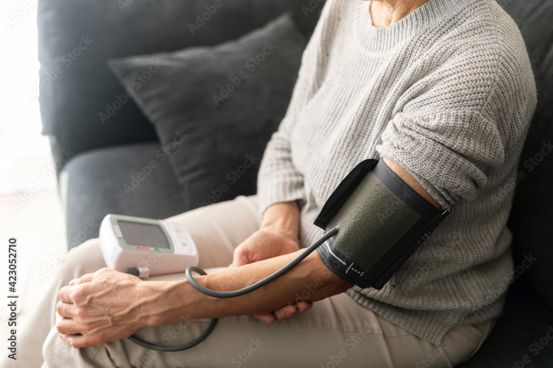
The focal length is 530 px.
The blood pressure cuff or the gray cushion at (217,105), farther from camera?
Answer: The gray cushion
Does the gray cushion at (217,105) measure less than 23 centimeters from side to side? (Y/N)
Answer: N
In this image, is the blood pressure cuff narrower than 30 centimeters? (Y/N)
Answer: Y
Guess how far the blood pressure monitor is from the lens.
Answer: 72.5 centimeters
